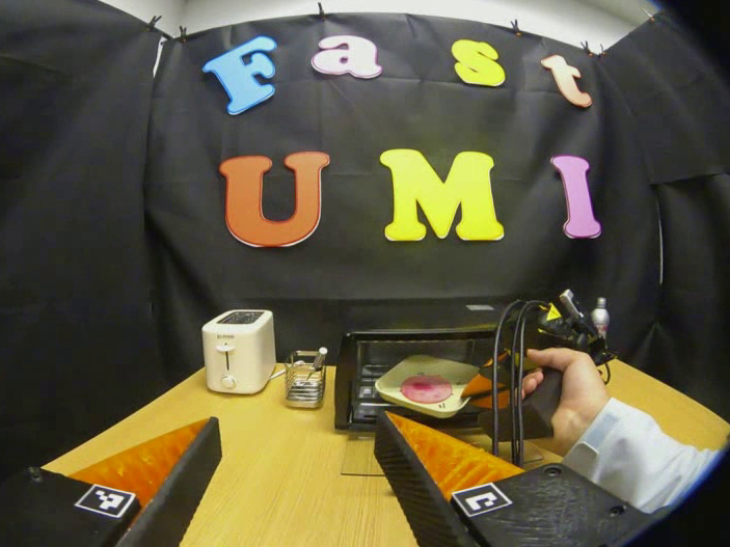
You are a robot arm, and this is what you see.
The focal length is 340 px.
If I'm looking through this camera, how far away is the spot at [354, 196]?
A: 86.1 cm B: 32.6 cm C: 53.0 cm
A
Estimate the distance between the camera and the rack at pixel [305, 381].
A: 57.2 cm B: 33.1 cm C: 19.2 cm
A
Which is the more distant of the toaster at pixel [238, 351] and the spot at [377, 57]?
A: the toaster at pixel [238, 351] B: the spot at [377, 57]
B
